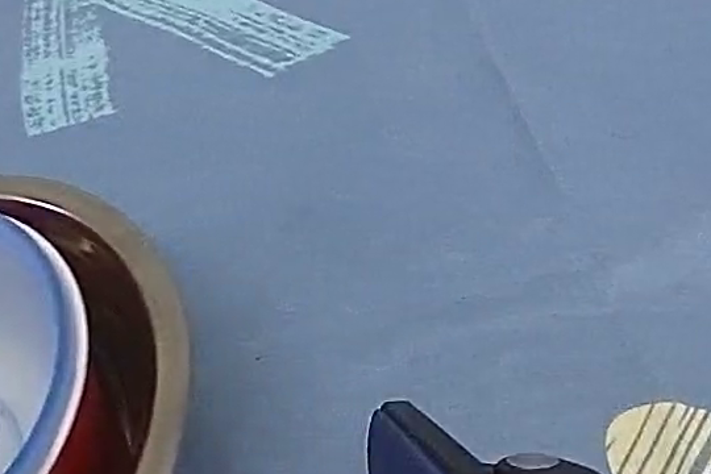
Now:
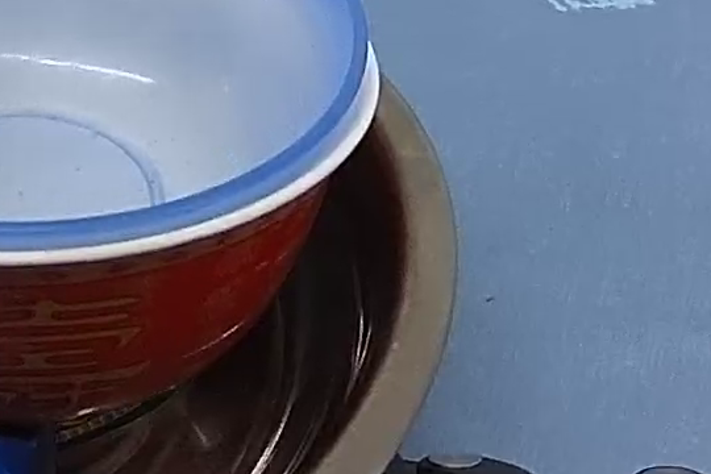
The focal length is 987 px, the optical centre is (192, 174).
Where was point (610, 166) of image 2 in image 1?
[331, 208]
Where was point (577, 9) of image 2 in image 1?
[283, 70]
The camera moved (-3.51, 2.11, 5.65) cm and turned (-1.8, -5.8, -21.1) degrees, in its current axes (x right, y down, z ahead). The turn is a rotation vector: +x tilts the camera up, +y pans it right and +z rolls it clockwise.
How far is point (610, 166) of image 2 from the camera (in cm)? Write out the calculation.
Same point in image 1: (331, 208)
Lens distortion: too large to triangulate
Estimated depth ≈ 21.3 cm
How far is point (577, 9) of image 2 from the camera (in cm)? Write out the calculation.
Same point in image 1: (283, 70)
Lens distortion: too large to triangulate
Estimated depth ≈ 26.0 cm
